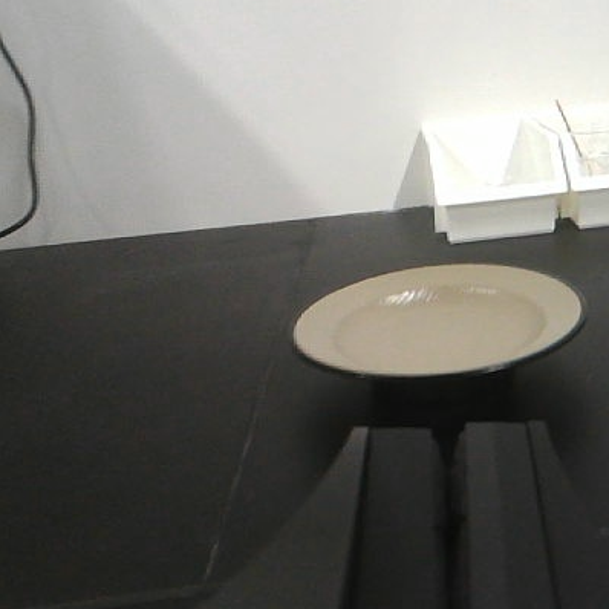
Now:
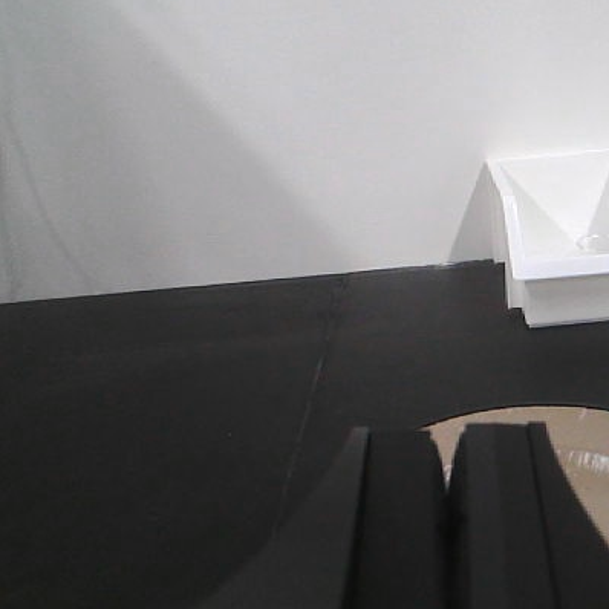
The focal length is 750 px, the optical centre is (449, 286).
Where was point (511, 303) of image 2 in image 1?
[438, 229]
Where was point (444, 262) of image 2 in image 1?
[390, 208]
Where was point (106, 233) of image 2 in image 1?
[121, 188]
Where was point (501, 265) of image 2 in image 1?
[431, 208]
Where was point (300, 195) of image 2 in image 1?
[276, 156]
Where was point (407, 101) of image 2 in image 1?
[358, 82]
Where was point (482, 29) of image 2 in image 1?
[414, 26]
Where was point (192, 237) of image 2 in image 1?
[190, 191]
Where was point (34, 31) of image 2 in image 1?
[66, 28]
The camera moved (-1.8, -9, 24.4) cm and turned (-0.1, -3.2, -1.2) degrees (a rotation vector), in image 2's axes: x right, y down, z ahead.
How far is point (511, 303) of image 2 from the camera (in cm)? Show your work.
In image 1: (438, 229)
Lens distortion: small
With the camera's turn undone = (438, 229) rotated by (0.1, 3.2, 1.2) degrees = (481, 228)
Parallax in y = 228 − 303 = -75 px
Pixels from centre = 228 − 286 = -58 px
Depth = (focal length × move down − pixels from centre × move ahead) ÷ parallax = (750 × (-9) − (-58) × 24.4) ÷ (-75) = (-6750 − (-1415.2)) ÷ (-75) = -5334.8 ÷ (-75) = 71.1 cm
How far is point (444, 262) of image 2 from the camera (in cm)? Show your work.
In image 1: (390, 208)
Lens distortion: small
With the camera's turn undone = (390, 208) rotated by (0.1, 3.2, 1.2) degrees = (434, 206)
Parallax in y = 206 − 262 = -56 px
Pixels from centre = 206 − 286 = -80 px
Depth = (focal length × move down − pixels from centre × move ahead) ÷ parallax = (750 × (-9) − (-80) × 24.4) ÷ (-56) = (-6750 − (-1952)) ÷ (-56) = -4798 ÷ (-56) = 85.7 cm
